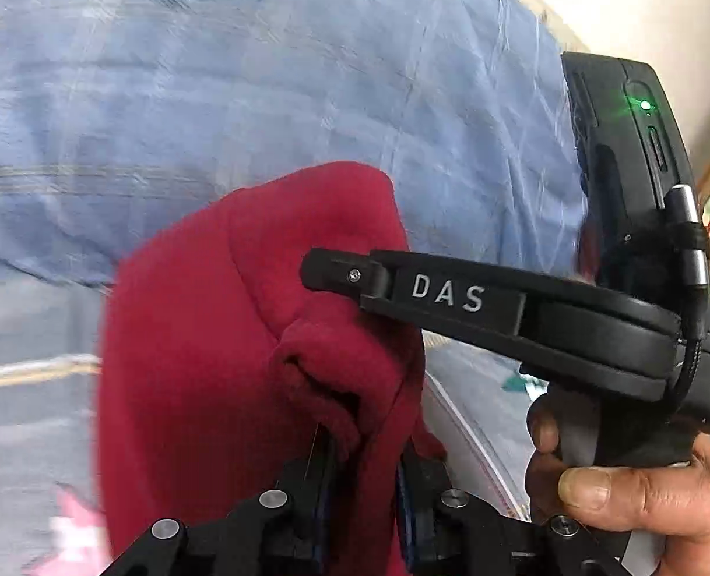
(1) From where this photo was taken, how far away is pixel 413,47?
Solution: Approx. 30 centimeters
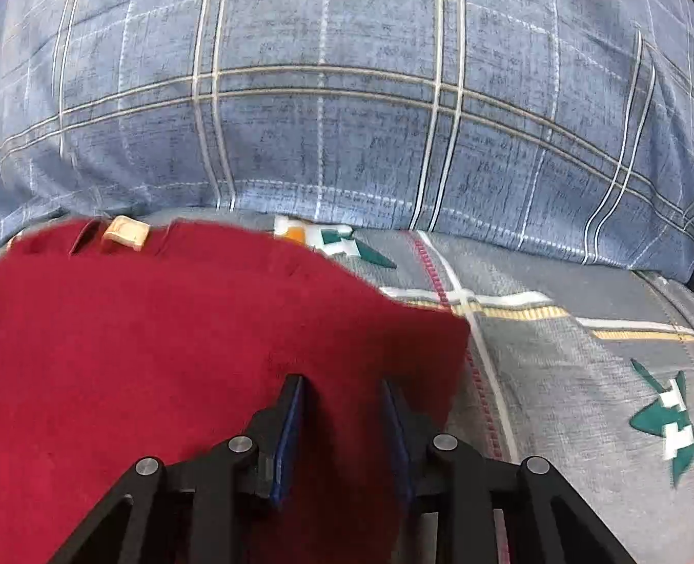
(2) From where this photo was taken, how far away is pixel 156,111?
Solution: Approx. 18 centimeters
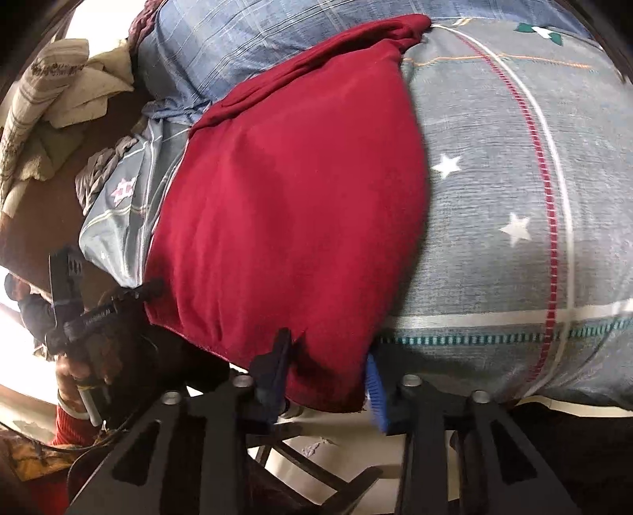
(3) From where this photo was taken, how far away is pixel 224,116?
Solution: Approx. 30 centimeters
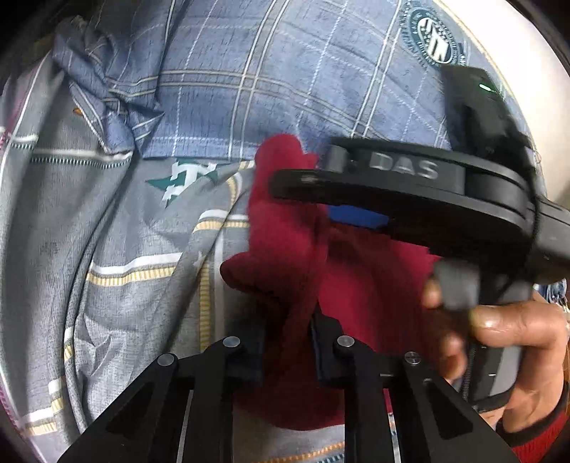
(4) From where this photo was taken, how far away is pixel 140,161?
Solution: Approx. 21 centimeters
